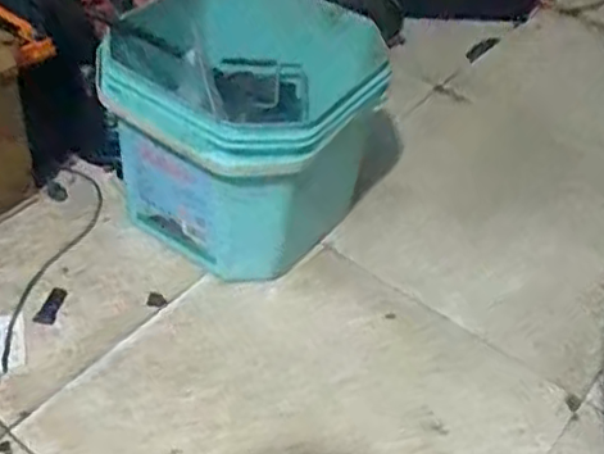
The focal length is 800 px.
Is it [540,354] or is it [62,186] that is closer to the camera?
[540,354]

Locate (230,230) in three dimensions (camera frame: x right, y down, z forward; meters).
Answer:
(-0.077, 0.003, 0.856)

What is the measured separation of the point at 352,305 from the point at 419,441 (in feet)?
0.608

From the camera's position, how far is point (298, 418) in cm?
77.0

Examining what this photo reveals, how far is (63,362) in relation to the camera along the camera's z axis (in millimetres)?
801

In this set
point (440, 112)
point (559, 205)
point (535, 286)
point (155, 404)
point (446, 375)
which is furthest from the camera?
point (440, 112)

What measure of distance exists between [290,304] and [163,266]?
0.150 metres

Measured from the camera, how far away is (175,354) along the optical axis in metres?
0.807

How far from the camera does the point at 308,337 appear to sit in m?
0.857

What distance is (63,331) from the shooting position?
0.828 m

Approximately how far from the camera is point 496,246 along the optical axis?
1.019 meters

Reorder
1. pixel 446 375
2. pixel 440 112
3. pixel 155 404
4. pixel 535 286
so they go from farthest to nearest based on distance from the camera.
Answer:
pixel 440 112, pixel 535 286, pixel 446 375, pixel 155 404

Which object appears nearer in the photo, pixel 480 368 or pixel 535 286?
pixel 480 368

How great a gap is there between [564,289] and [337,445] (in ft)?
1.176

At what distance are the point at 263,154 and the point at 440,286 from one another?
0.299m

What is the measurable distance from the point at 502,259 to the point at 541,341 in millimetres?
146

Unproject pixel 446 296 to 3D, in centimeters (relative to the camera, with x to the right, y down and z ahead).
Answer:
(16.8, 8.1, 93.4)

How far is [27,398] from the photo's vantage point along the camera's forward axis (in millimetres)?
760

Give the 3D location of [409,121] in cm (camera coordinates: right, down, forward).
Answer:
(15.8, -15.6, 118.5)

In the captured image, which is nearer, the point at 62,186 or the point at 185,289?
the point at 185,289

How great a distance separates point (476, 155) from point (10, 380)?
70.5 cm

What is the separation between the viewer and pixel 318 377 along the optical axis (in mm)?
813

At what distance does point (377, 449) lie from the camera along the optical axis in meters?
0.754
